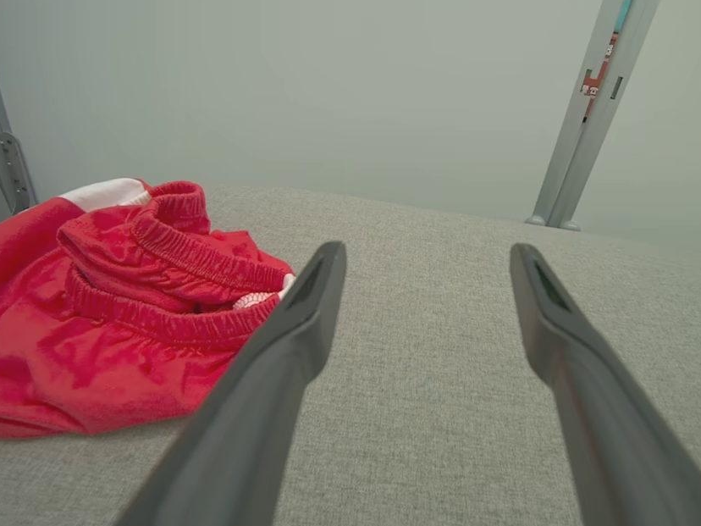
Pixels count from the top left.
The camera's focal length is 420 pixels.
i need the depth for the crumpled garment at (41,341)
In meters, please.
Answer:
about 0.227 m
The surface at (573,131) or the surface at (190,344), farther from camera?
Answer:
the surface at (573,131)
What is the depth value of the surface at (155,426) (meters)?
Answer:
about 0.216 m
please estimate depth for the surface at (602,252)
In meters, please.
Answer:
about 0.378 m
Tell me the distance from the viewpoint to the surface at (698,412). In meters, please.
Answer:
about 0.222 m
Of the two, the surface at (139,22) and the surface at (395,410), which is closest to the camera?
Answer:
the surface at (395,410)
